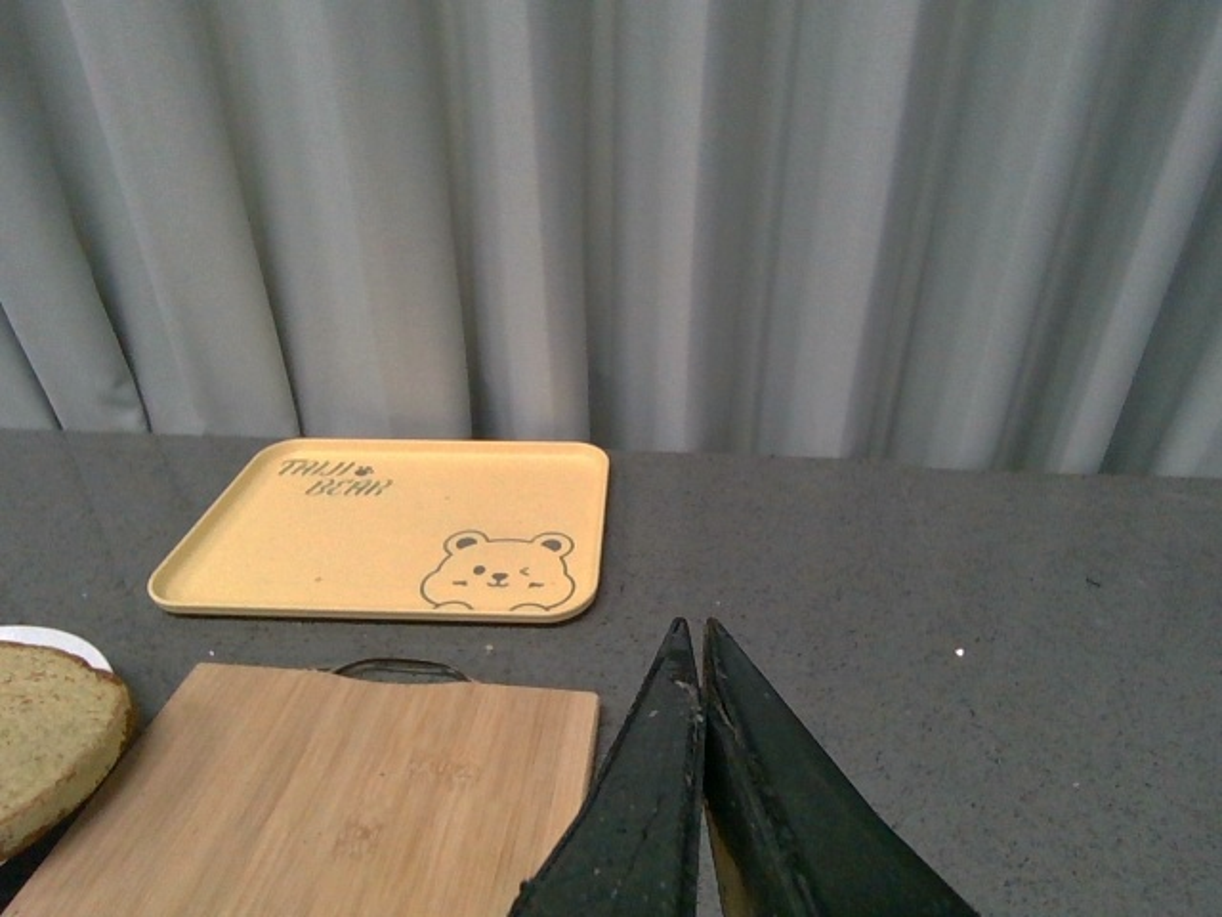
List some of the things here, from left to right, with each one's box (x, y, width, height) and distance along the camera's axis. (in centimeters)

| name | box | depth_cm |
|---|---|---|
| gray curtain | [0, 0, 1222, 476] | 62.8 |
| round brown bread | [0, 642, 136, 218] | 36.2 |
| white plate | [0, 625, 113, 46] | 44.3 |
| wooden cutting board | [4, 665, 594, 252] | 37.1 |
| yellow tray | [149, 439, 460, 184] | 58.4 |

